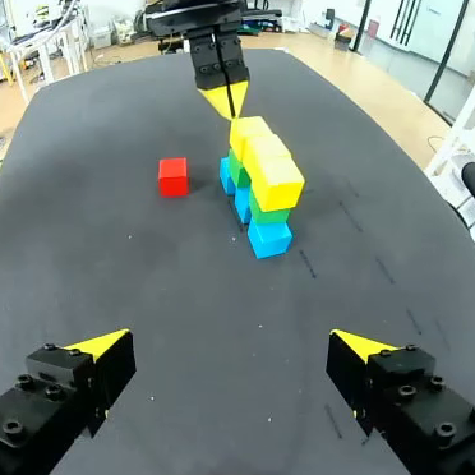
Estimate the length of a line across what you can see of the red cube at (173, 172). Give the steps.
Real span: about 4.1 cm
Opposite edges: (173, 158), (173, 196)
Span in the image = 196 - 158 = 38 px
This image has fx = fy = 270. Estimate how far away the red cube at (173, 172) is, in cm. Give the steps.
Depth = focal length * real span / span in the image = 270 * 4.1 / 38 = 29.1 cm
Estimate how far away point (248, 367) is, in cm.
20.0
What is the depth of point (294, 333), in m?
0.219
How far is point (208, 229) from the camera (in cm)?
27.1
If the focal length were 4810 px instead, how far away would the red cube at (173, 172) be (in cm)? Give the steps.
Depth = focal length * real span / span in the image = 4810 * 4.1 / 38 = 519.0 cm
